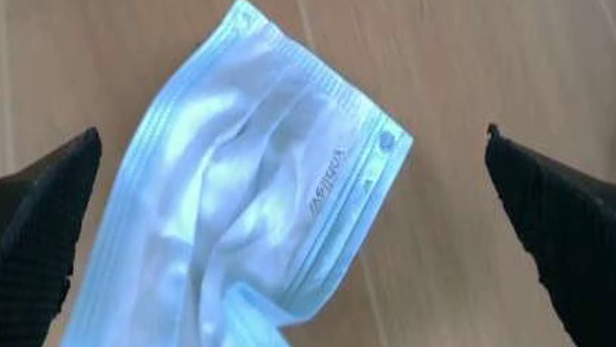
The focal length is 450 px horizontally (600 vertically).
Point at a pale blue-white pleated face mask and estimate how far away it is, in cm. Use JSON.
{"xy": [262, 163], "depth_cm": 20.2}
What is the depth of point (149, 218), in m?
0.192
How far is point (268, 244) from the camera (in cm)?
18.9
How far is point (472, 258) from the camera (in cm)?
20.0
